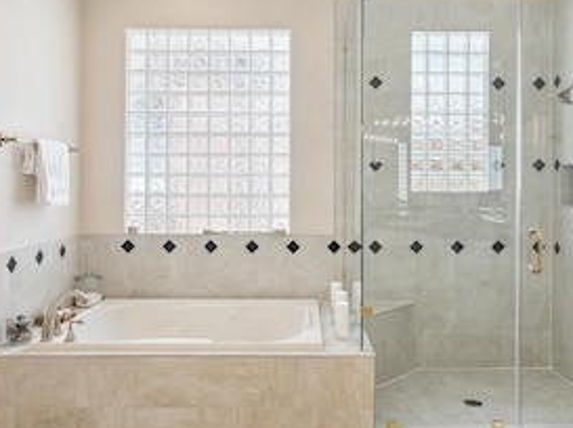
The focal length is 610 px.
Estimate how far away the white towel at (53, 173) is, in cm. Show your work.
Edges: (52, 139), (52, 206)
Actual size ~ 33.7 cm
Size in the image = 206 - 139 = 67 px
Distance from the camera = focal length * actual size / size in the image = 610 * 33.7 / 67 = 306.8 cm
